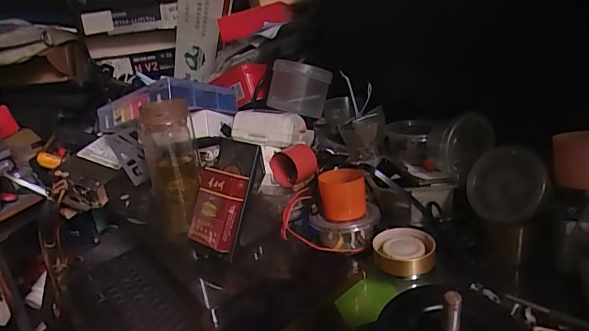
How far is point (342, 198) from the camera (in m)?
0.49
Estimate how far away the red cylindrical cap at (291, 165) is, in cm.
55.6
